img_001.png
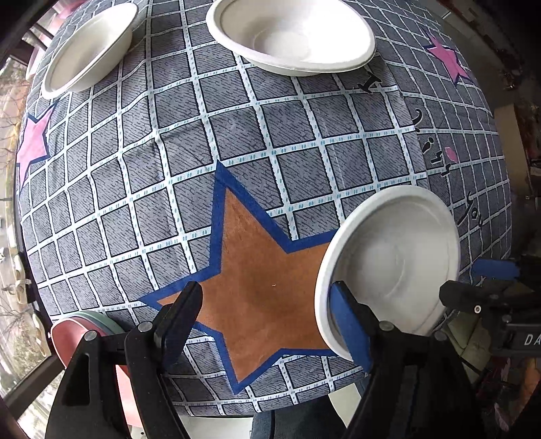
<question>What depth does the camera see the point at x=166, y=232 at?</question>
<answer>14.0 cm</answer>
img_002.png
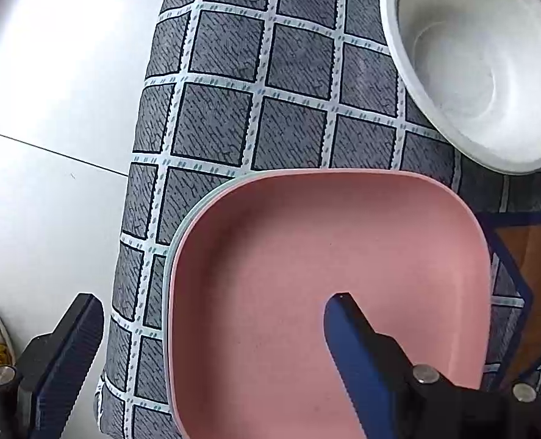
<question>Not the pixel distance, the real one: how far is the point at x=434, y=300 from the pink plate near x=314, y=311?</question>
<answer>6.1 cm</answer>
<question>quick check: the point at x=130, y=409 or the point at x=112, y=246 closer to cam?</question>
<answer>the point at x=130, y=409</answer>
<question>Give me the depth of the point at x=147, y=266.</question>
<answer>18.3 cm</answer>
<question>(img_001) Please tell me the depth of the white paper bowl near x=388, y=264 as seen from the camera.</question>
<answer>14.3 cm</answer>
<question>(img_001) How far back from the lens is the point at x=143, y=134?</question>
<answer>12.8 cm</answer>
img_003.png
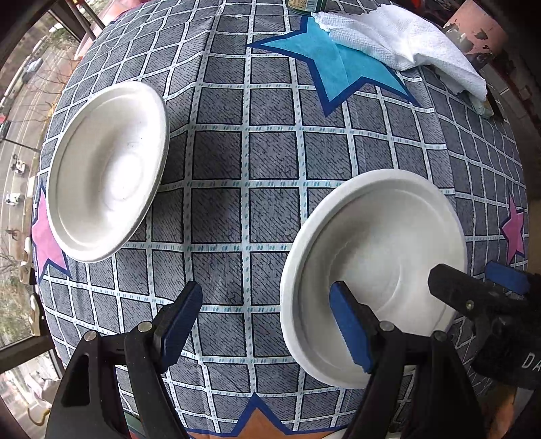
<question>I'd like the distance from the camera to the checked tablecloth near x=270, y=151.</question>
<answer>16.6 cm</answer>
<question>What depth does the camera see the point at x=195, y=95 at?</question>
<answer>16.5 cm</answer>
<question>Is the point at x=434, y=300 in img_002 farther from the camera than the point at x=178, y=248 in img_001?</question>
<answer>yes</answer>
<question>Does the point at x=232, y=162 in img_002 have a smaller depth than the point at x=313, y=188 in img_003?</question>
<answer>no</answer>
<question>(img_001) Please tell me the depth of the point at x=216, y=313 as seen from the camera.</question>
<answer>15.0 cm</answer>
